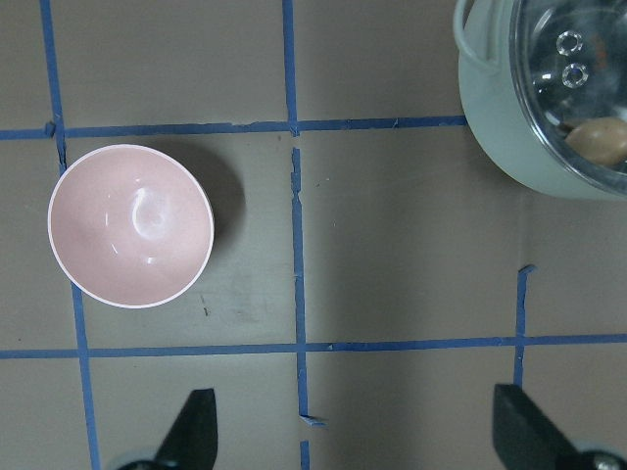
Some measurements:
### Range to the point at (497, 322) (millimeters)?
Roughly 492 millimeters.

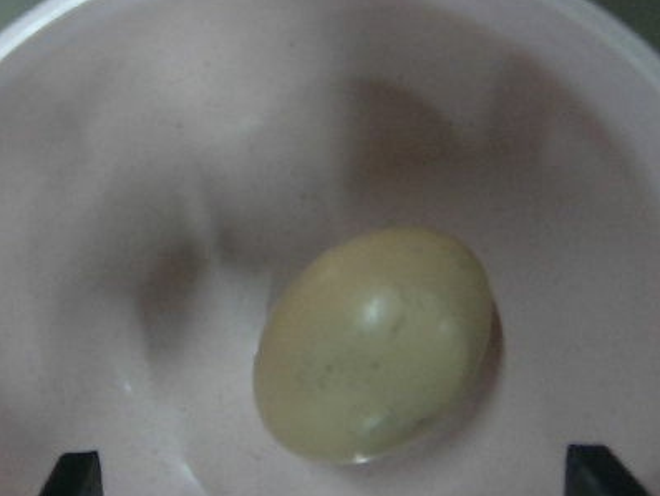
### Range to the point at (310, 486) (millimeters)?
Roughly 194 millimeters.

